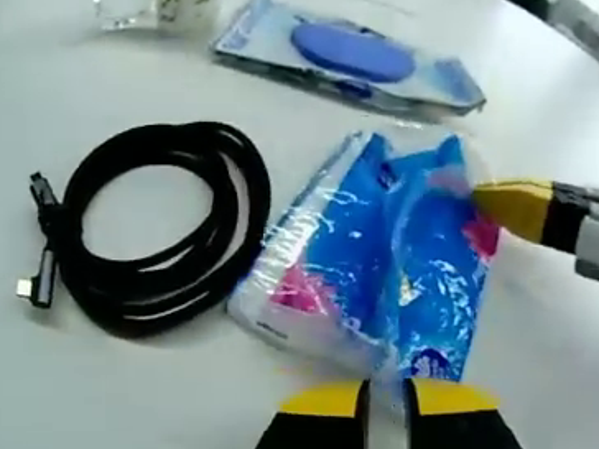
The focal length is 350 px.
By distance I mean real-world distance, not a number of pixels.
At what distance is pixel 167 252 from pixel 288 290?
0.06 meters

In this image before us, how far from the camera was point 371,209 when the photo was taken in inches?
6.42

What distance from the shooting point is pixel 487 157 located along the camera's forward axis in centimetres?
24.2

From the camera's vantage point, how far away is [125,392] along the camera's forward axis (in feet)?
0.37

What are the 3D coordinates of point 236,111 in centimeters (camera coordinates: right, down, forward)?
(-4.2, -7.0, 20.9)

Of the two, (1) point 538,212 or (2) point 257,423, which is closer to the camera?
(2) point 257,423

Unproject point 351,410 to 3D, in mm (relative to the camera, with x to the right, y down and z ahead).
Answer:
(12, 51, 86)

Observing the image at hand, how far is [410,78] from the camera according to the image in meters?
0.27

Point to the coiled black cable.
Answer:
[155,224]

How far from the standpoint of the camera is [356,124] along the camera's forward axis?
226 millimetres

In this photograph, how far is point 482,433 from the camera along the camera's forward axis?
0.06 meters

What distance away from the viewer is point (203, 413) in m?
0.12

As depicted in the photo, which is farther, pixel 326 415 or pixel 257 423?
pixel 257 423

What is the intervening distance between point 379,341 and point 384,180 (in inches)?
3.27

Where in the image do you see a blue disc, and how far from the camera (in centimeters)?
(351,53), 25.6 centimeters

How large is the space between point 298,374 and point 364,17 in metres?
0.37

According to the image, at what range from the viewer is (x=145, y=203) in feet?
0.53

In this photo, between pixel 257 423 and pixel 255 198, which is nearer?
pixel 257 423

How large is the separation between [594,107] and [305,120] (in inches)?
22.93
